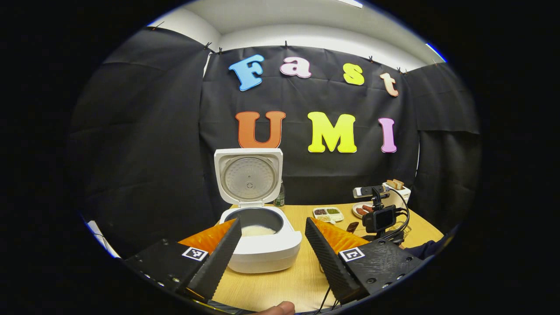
(1) Depth check: is the spot at pixel (211, 218) in front of the spot at pixel (348, 240) from the camera's point of view?
(A) No
(B) Yes
Solution: (A)
(2) Does the spot at pixel (352, 103) lie farther from the camera than the spot at pixel (259, 243)?
(A) Yes
(B) No
Solution: (A)
(3) How far is the spot at pixel (304, 111) from where the picture was taken?
(A) 78.2 cm
(B) 145.4 cm
Solution: (A)
(4) Find the distance between the spot at pixel (313, 162) and the camera.
(A) 80.9 cm
(B) 156.5 cm
Solution: (A)
(5) how far away is the spot at pixel (359, 110) from the camera in this shot
(A) 76.5 cm
(B) 46.0 cm
(C) 27.6 cm
(D) 127.2 cm
Solution: (A)
(6) What distance separates the spot at pixel (211, 218) from the spot at pixel (313, 162)?
(A) 79.6 cm
(B) 118.9 cm
(C) 53.3 cm
(D) 35.6 cm
Solution: (A)
